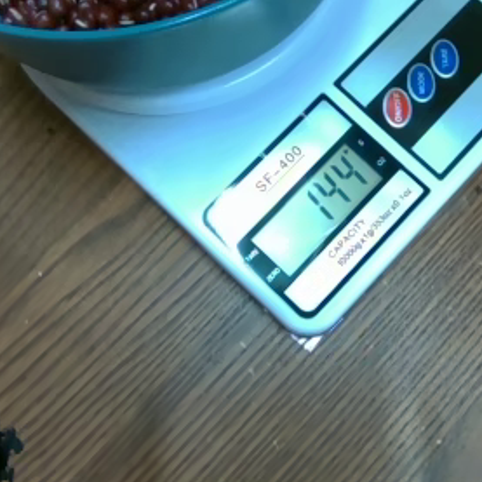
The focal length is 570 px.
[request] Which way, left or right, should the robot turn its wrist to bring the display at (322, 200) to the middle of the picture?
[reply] right
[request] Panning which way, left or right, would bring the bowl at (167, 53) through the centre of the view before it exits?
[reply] left
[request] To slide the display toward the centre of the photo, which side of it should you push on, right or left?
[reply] right
